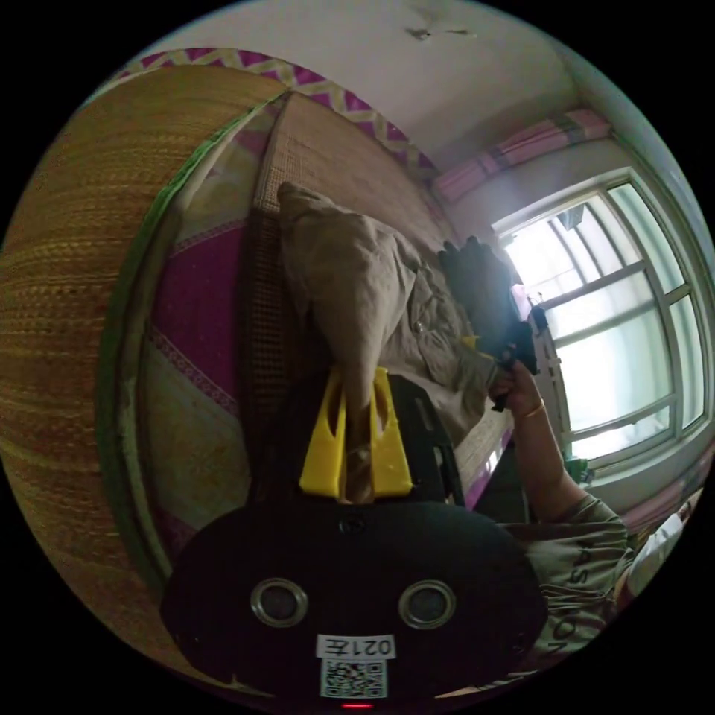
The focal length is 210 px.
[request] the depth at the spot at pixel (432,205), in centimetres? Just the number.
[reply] 112.0
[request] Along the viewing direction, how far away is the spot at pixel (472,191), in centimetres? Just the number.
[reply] 120.7
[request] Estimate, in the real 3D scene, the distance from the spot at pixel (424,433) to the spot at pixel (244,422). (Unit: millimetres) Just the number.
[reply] 116
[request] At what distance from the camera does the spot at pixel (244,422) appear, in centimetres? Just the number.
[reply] 12.7
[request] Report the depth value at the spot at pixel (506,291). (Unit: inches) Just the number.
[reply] 21.5
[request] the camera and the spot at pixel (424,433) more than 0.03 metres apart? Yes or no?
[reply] yes
